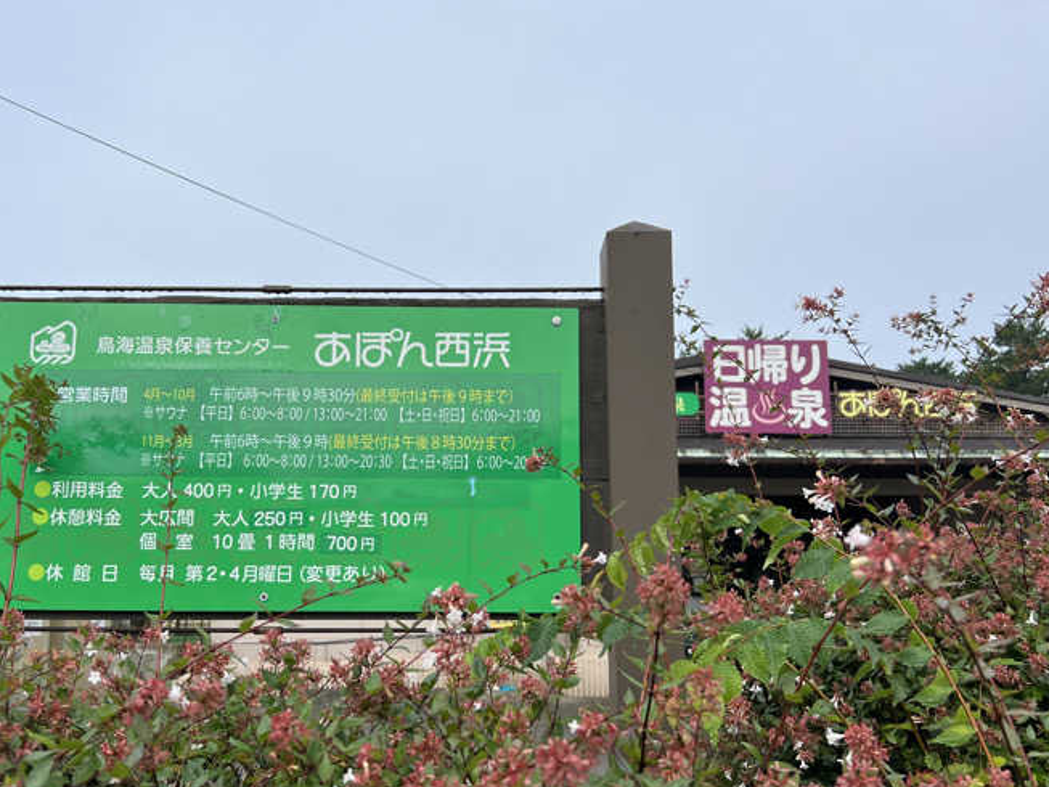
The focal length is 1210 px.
**What's the 3D distance the spot at pixel (134,527) to the concrete pillar at (638,395)? (Unit: metres) Digits only.**
1.52

**What's the camera depth reading for the concrete pillar at (638,395)? (Unit: metres) Digits only.**
3.53

**i need the depth for the spot at pixel (134,527)
(Unit: metres) Digits only.**
3.50

**If you measured straight from the spot at pixel (330,407) to the spot at pixel (171,564) with a ruler, what would you get? (Unit: metres) Digits only.**
0.64

**What's the range from the camera to the spot at pixel (330,407)? (Unit: metres) Digits only.**
3.57

